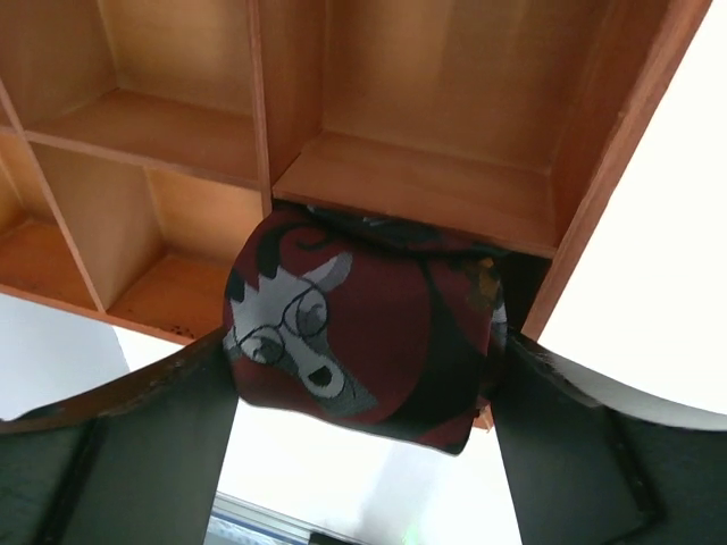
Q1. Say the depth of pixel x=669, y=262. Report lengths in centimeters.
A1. 15.6

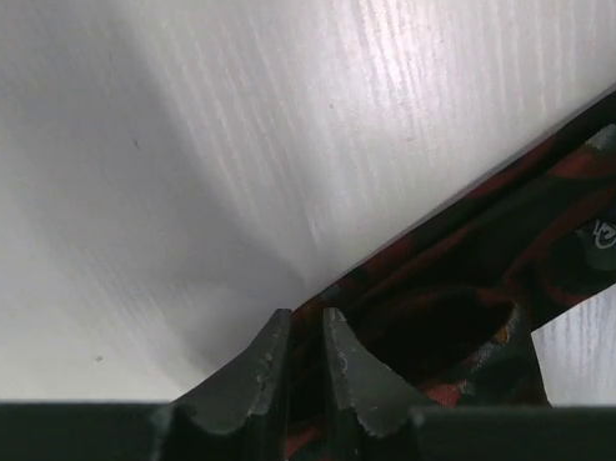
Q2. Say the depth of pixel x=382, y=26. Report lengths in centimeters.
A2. 13.0

